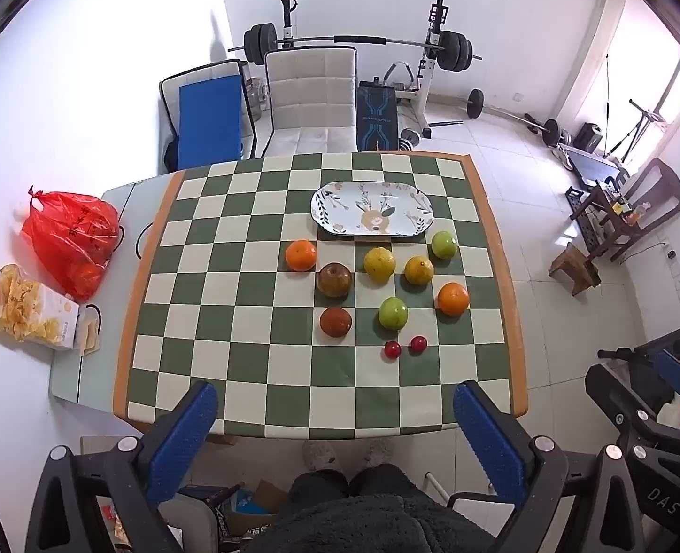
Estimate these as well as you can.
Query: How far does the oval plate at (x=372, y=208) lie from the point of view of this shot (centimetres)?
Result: 63.9
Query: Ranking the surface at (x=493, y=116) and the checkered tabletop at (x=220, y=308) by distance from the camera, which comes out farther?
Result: surface at (x=493, y=116)
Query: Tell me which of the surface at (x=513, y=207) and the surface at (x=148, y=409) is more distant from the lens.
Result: surface at (x=513, y=207)
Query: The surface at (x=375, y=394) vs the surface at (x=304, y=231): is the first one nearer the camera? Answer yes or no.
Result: yes
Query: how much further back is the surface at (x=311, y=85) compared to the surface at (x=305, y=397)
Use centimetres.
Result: 60.6
